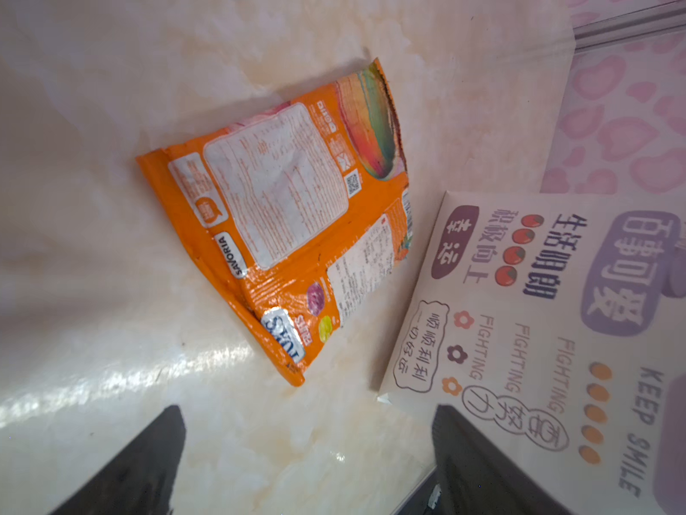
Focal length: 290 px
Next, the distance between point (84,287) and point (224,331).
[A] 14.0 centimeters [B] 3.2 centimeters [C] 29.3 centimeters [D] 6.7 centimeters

[D] 6.7 centimeters

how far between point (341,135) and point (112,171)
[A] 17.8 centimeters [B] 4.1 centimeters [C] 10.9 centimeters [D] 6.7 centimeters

[C] 10.9 centimeters

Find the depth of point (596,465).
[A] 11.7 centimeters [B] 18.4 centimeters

[B] 18.4 centimeters

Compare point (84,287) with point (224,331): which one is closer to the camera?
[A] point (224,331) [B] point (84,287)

[B] point (84,287)

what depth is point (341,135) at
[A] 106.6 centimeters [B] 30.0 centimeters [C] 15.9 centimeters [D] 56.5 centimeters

[C] 15.9 centimeters

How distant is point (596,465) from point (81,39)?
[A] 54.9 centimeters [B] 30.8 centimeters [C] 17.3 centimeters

[B] 30.8 centimeters

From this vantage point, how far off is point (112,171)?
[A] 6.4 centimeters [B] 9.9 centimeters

[B] 9.9 centimeters

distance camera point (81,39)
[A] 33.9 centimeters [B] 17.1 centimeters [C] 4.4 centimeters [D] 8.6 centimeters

[D] 8.6 centimeters

